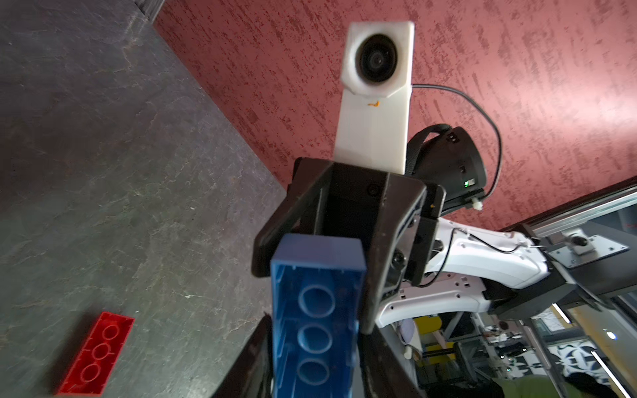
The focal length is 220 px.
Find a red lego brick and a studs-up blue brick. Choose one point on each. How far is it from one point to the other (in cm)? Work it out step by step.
Red lego brick: at (85, 382), depth ≈ 20.5 cm
Studs-up blue brick: at (317, 266), depth ≈ 7.2 cm
Offset in the image plane ≈ 25.4 cm
Depth offset = 20.5 − 7.2 = 13.3 cm
Total distance = √(offset in the image plane² + depth offset²) = √(25.4² + 13.3²) = 28.7 cm
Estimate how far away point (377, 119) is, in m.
0.136
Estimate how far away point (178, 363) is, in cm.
28.3
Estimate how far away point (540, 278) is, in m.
0.320
